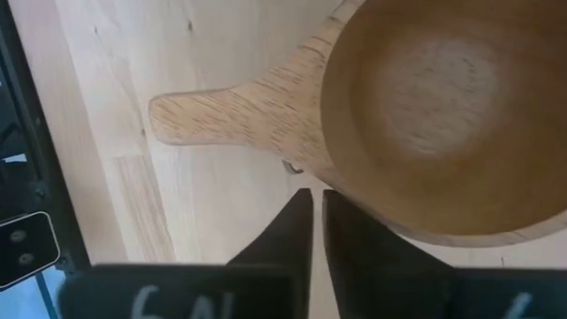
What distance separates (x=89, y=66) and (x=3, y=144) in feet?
0.31

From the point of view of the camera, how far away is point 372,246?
0.220ft

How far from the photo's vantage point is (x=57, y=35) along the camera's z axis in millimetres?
206

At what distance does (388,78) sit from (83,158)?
0.710 ft

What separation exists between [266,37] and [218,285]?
149 mm

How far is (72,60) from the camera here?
0.21 metres

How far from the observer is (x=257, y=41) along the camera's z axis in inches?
6.43

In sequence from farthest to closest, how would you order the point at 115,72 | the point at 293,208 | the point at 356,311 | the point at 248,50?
1. the point at 115,72
2. the point at 248,50
3. the point at 293,208
4. the point at 356,311

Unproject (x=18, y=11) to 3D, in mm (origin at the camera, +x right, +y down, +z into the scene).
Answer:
(-184, -103, 212)

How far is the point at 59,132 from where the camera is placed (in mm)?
226

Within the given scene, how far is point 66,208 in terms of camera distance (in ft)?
0.78

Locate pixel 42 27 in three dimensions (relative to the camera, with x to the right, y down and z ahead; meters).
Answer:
(-0.165, -0.090, 0.208)

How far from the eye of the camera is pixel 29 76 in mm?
223

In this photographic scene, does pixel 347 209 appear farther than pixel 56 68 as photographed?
No

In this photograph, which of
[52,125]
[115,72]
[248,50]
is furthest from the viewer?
[52,125]

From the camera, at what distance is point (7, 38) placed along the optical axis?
0.21 metres

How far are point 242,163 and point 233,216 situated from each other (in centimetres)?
3.6

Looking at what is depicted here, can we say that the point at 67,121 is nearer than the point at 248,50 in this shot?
No

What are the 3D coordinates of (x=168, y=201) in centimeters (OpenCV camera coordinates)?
(-7.8, 2.8, 20.7)

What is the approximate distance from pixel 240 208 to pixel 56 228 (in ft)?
0.51

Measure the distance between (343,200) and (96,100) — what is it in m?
0.19

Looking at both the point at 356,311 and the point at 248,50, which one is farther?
the point at 248,50

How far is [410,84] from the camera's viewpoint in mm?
125
